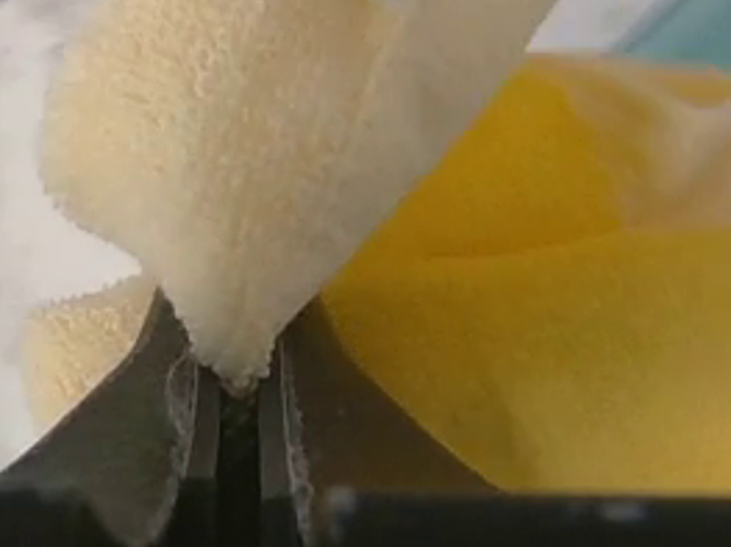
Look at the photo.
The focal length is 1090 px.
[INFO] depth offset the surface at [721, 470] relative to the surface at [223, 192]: 30 mm
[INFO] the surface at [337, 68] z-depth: 118 mm
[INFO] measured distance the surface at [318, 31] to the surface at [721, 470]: 76 mm
